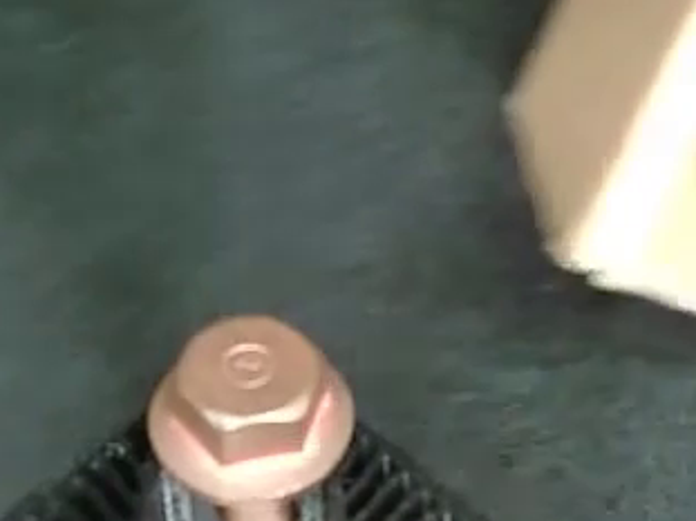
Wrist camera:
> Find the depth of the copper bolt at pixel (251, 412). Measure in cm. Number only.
10.5
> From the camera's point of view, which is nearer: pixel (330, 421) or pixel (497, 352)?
pixel (330, 421)
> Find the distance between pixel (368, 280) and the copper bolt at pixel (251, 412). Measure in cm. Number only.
3.2
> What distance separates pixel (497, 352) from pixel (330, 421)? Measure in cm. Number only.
3.6
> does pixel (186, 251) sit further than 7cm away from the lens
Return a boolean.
true
